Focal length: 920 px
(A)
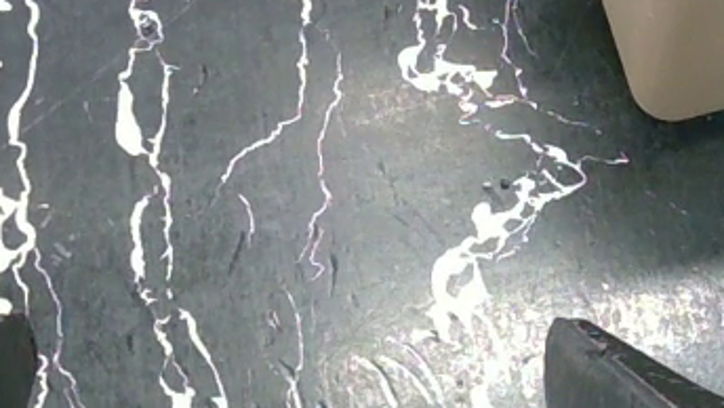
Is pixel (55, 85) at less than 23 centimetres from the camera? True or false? False.
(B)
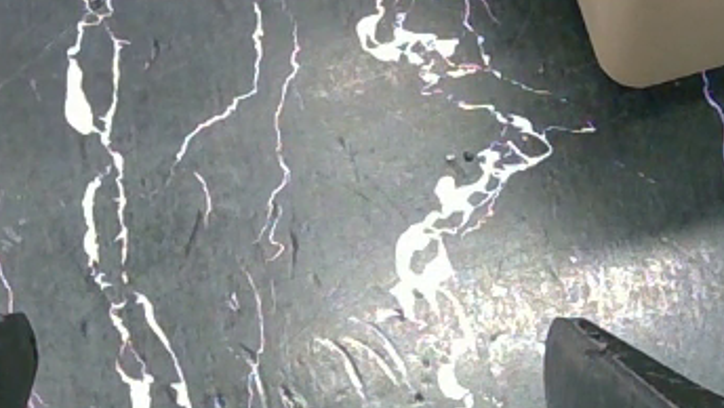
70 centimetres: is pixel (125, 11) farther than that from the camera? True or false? False.
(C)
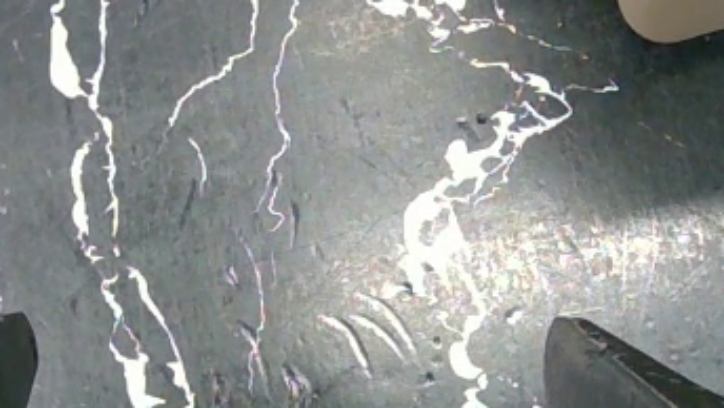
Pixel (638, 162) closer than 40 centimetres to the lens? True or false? True.
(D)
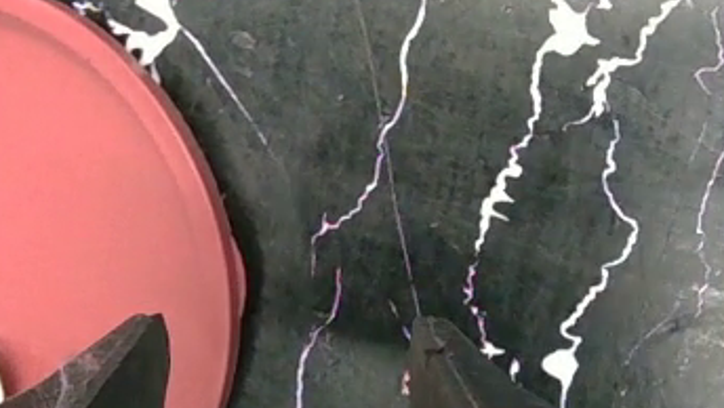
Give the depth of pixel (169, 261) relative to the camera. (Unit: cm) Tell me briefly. Estimated at 20.5 centimetres.
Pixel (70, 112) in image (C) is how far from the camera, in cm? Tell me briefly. Close to 27.3 centimetres.
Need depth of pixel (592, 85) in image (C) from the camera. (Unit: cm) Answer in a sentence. It's about 24.4 centimetres away.
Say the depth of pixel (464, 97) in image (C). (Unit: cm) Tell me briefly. 25.1 centimetres from the camera.
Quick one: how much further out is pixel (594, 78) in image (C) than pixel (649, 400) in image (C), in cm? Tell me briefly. by 14.1 centimetres
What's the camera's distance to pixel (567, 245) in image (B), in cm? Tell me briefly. 25.6 centimetres from the camera.
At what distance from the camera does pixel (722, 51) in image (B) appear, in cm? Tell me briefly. Depth: 23.9 centimetres.
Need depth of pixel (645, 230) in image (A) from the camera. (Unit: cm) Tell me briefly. Estimated at 26.4 centimetres.
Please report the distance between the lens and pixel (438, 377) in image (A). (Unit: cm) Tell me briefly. 26.5 centimetres, roughly.
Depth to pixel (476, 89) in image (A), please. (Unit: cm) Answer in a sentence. Pixel (476, 89) in image (A) sits about 28.6 centimetres away.
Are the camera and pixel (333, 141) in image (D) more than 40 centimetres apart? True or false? False.
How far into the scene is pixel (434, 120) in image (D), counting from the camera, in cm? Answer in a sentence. I'd estimate 19.1 centimetres.
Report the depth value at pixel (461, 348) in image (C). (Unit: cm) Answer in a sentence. I'd say 23.9 centimetres.
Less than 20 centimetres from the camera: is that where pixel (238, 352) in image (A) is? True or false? False.
